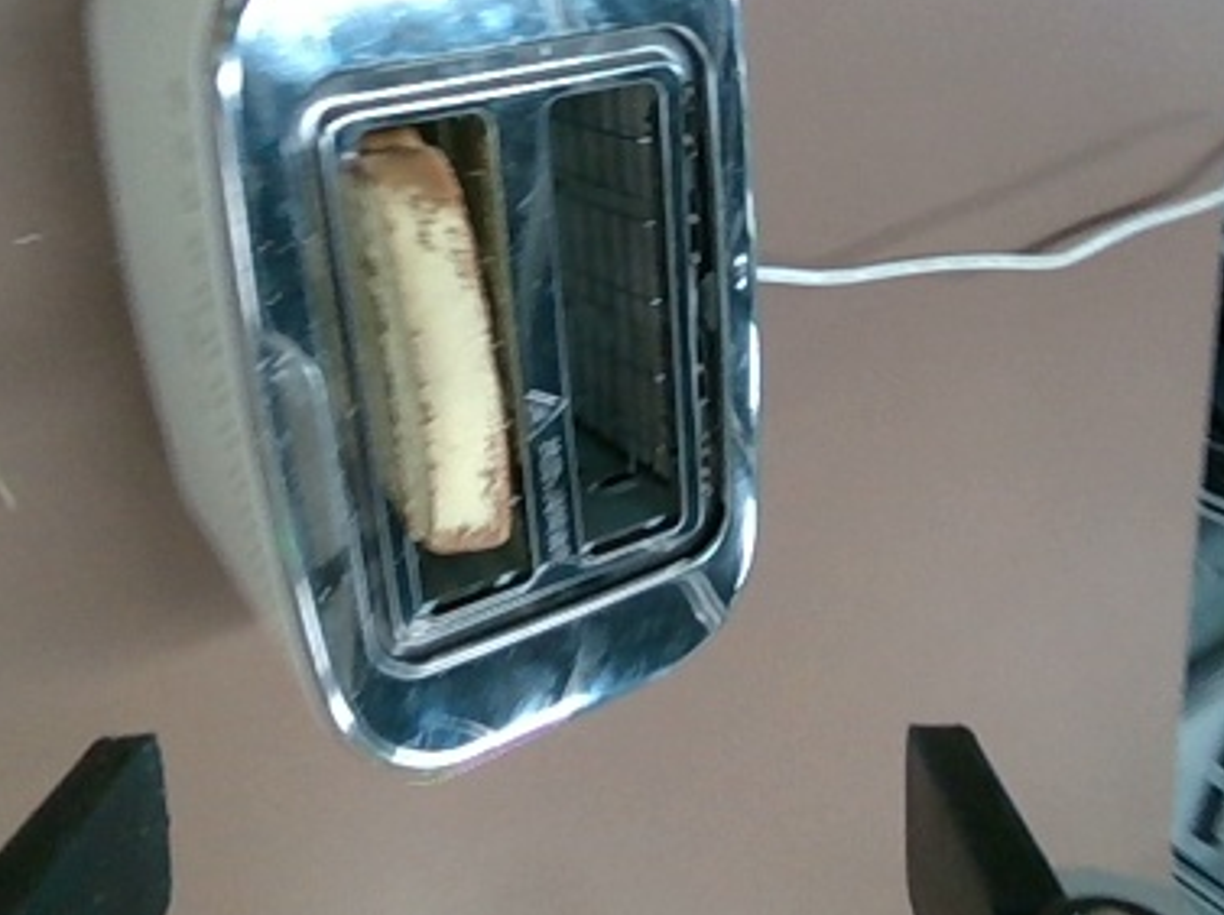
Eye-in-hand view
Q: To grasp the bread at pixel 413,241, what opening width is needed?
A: roughly 3.2 cm
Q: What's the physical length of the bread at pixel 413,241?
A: roughly 10.6 cm
